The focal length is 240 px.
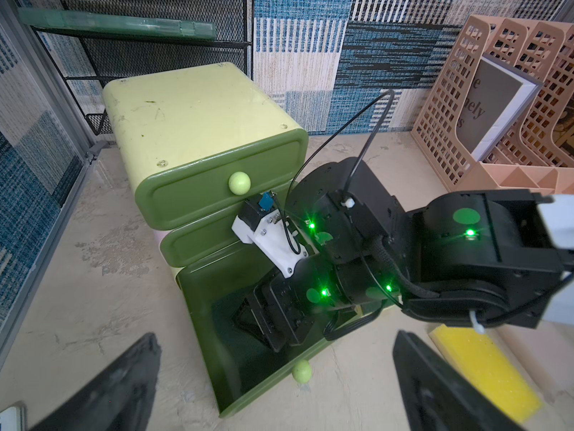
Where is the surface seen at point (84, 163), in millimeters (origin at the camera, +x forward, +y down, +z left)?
(559, -117, 484)

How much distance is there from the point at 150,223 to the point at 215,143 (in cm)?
10.4

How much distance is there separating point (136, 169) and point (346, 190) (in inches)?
7.56

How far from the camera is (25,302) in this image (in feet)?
1.151

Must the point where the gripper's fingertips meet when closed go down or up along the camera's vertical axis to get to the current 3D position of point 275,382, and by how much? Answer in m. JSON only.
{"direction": "down", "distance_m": 0.146}

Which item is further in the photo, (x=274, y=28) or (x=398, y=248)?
(x=274, y=28)

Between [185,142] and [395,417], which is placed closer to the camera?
[185,142]

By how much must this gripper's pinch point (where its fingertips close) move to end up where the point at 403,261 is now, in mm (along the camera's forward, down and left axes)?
(80, -18, -86)

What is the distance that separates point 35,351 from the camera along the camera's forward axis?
314mm

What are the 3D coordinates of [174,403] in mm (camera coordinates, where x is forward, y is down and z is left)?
(293, 213, 137)

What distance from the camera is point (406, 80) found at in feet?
2.108

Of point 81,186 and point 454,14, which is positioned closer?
point 81,186

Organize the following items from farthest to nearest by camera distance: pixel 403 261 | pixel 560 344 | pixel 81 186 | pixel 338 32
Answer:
1. pixel 338 32
2. pixel 81 186
3. pixel 560 344
4. pixel 403 261

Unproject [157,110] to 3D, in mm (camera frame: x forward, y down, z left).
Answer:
(279, -117, 153)

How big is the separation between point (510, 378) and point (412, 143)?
0.542 metres

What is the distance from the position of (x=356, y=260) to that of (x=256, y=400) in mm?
226

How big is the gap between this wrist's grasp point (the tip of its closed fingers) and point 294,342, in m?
0.163

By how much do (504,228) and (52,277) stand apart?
0.564 metres

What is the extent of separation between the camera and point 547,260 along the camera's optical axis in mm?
134

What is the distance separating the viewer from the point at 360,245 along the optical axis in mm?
184

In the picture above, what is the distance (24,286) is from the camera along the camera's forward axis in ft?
1.201

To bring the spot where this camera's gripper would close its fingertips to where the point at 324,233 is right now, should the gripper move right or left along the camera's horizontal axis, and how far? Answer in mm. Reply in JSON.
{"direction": "right", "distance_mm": 31}

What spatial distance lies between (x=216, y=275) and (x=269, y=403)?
0.179 metres

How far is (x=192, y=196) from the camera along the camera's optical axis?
0.255 m

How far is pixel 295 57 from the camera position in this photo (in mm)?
560

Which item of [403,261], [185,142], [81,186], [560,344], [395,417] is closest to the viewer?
[403,261]

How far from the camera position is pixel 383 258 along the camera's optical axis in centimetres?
17.4
